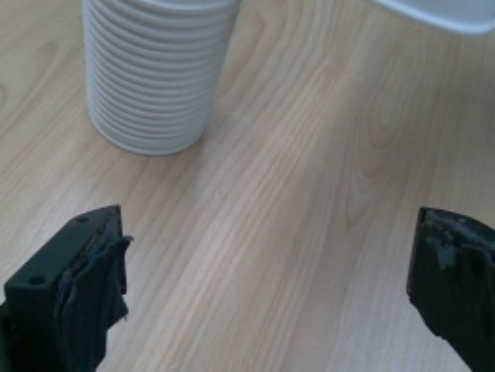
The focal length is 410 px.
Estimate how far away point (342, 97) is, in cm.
30.8
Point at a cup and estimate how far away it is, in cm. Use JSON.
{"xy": [155, 40], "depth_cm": 17.4}
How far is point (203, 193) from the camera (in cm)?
23.6
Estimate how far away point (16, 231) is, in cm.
20.0
